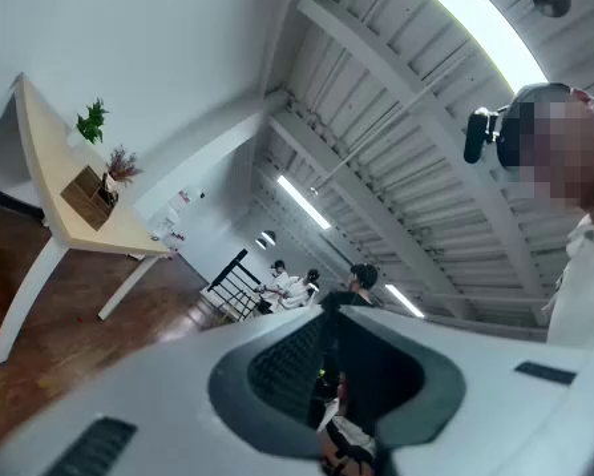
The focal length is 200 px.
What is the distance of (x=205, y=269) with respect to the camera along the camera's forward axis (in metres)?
4.73

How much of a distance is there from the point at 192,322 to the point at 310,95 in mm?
3248

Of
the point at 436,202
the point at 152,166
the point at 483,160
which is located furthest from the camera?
the point at 436,202

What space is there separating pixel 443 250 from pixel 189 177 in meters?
3.62

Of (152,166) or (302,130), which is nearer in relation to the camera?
(152,166)

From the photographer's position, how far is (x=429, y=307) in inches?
146.38

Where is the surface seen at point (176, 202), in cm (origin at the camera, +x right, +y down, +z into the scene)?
(-162.5, -42.6, 254.1)

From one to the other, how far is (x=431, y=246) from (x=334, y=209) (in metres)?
1.94

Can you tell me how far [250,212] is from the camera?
5039 millimetres

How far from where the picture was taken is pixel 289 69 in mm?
1938

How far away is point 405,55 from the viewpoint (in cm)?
106.9

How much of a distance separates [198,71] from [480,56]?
220.5cm

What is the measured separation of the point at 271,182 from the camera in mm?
4281

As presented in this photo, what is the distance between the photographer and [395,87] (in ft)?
3.67

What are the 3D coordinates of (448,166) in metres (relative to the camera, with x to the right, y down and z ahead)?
(1.513, -0.689, 1.584)

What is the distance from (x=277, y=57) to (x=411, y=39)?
1.32 m

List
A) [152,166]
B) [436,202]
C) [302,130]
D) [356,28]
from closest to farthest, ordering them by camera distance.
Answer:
[356,28], [152,166], [436,202], [302,130]

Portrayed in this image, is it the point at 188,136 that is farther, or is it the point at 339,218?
the point at 339,218

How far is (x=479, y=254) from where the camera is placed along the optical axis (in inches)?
82.04

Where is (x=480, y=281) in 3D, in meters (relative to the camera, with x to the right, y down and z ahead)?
(2.850, 0.805, 2.423)

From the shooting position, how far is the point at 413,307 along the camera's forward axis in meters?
3.48

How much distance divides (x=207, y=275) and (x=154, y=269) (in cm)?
189.1

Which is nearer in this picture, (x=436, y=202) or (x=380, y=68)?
(x=380, y=68)
